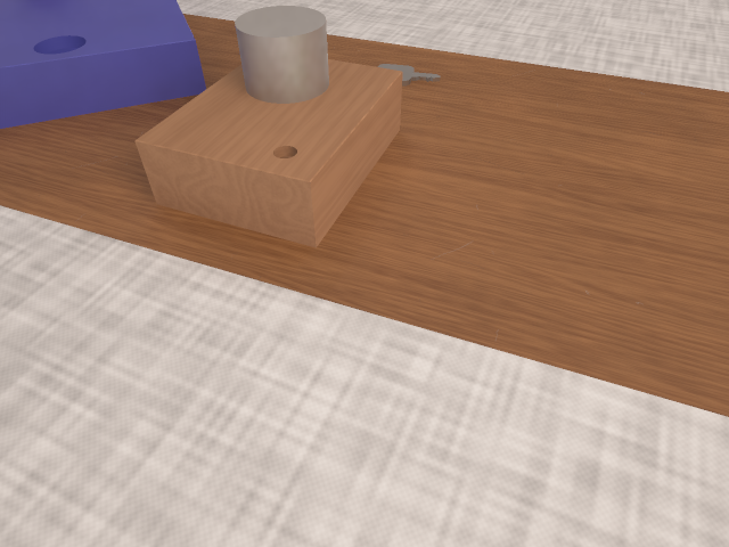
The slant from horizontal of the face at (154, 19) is 0 degrees.
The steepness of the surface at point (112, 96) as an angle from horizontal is 90 degrees.
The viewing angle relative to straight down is 46 degrees.
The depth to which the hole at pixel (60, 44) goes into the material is 0.008 m.
